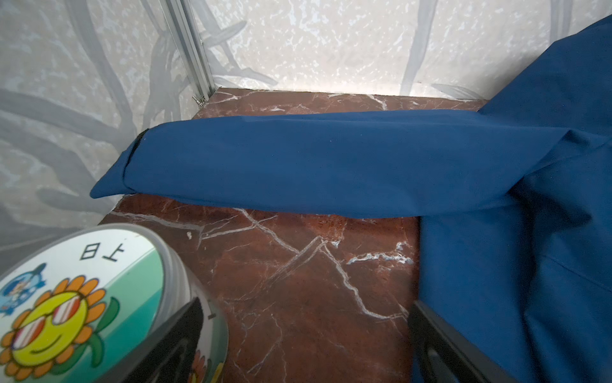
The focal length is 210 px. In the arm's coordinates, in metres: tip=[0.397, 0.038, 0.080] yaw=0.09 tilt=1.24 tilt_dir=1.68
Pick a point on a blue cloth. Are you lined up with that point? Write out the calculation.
Blue cloth: pixel (502, 174)
Going straight down, the gripper lands at: (307, 349)
Error right in the picture ≈ 0.170 m
Error up in the picture ≈ 0.105 m
Picture right, in the arm's axes = (cos(yaw), sin(yaw)) = (cos(0.09), sin(0.09)) = (0.996, 0.090)
Picture up, in the arm's axes = (-sin(yaw), cos(yaw)) = (-0.090, 0.996)
Move = error right × picture right + error up × picture up = 0.170 × (0.996, 0.090) + 0.105 × (-0.090, 0.996) = (0.160, 0.120) m
New position = tip + move = (0.397, 0.038) + (0.160, 0.120) = (0.557, 0.158) m
Length of the move = √(0.160² + 0.120²) = 0.200 m
Lined up (within 0.02 m)? 0.200 ≥ 0.02, so no
